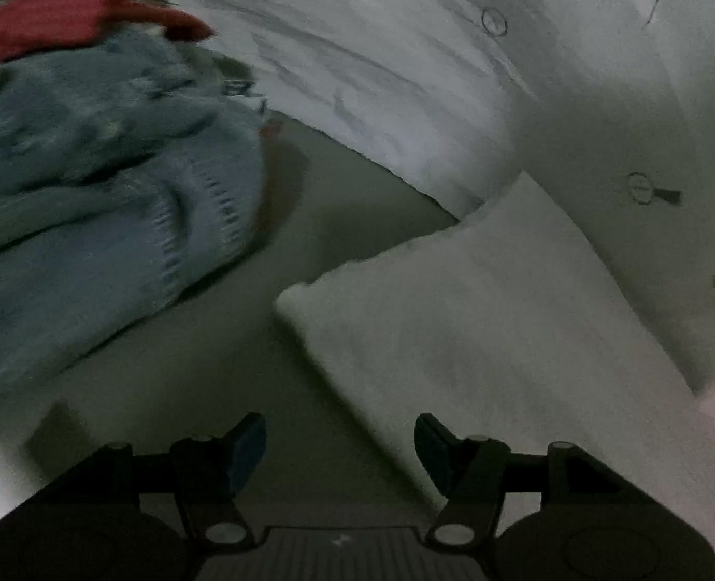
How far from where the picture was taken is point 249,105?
20.8cm

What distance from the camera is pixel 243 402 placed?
0.162m

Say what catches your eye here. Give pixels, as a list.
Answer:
- red cloth [40, 21]

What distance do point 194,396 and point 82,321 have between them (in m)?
0.060

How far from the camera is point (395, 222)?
0.285 m

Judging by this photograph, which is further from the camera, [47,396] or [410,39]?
[410,39]

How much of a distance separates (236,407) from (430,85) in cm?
26.8

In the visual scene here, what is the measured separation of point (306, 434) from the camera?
0.531ft

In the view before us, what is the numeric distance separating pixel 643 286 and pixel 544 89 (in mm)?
164

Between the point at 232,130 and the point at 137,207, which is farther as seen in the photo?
the point at 232,130

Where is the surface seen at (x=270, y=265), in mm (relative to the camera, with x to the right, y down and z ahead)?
(-50, -15, 219)

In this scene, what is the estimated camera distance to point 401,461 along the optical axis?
0.163m

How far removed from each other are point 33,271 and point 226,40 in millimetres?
361

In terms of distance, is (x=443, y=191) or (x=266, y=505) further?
(x=443, y=191)

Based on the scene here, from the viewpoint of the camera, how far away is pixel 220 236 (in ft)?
0.622

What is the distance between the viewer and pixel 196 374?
0.161 meters

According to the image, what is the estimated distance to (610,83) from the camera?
19.1cm

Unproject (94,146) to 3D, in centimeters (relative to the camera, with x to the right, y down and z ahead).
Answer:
(-13.1, -7.7, 15.0)
